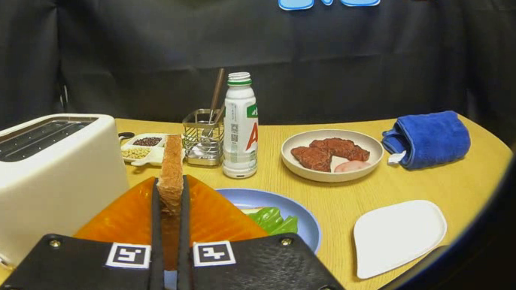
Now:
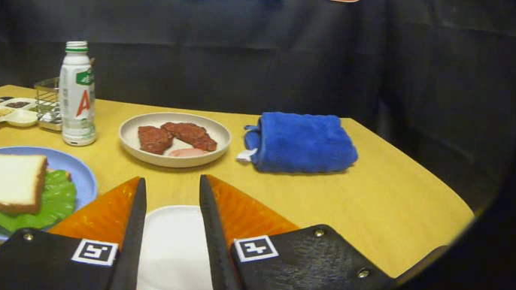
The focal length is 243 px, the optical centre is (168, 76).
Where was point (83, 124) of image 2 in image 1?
[252, 156]
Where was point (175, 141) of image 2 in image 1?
[332, 157]
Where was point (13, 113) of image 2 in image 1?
[150, 152]
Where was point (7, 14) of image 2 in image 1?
[105, 45]
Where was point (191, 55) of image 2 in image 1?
[312, 70]
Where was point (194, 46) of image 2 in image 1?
[314, 60]
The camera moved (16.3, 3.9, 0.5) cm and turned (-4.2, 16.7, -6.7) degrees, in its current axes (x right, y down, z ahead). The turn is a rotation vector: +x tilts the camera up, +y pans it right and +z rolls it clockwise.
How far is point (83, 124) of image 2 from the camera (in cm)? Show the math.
In image 1: (252, 156)
Lens distortion: too large to triangulate
Estimated depth ≈ 40.9 cm
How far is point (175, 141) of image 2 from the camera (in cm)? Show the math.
In image 1: (332, 157)
Lens distortion: too large to triangulate
Estimated depth ≈ 43.9 cm
